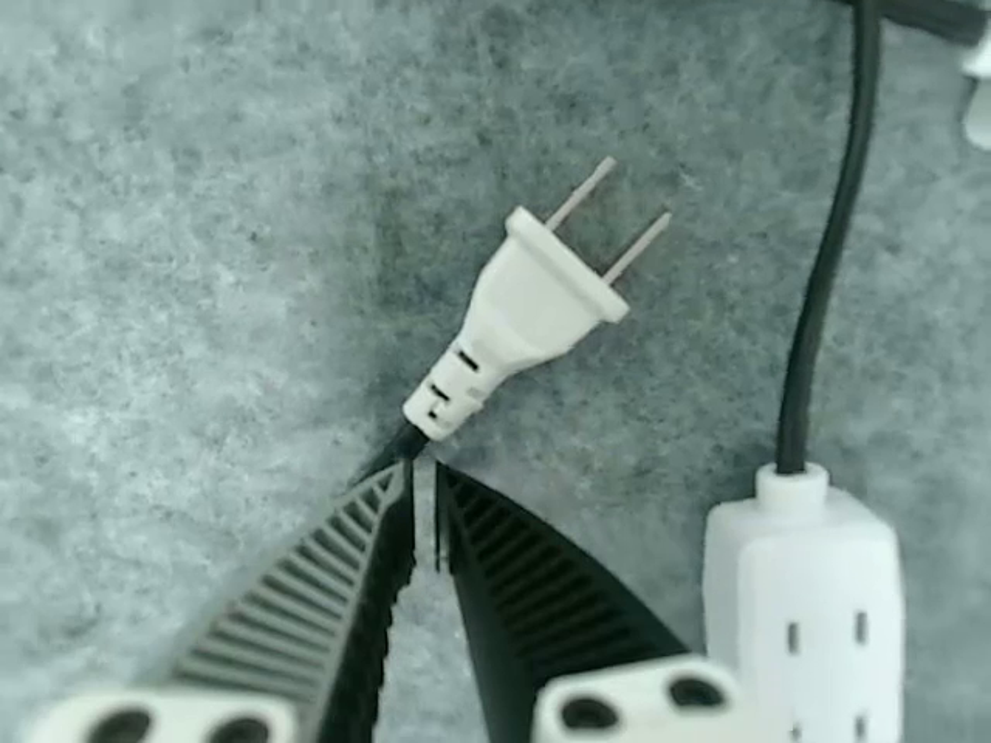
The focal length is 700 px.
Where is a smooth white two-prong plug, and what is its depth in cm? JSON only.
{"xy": [527, 310], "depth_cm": 11.0}
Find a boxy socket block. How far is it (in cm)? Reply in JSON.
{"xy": [805, 595], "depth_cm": 11.8}
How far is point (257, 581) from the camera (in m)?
0.09
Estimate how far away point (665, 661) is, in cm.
7.7
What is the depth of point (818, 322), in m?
0.11
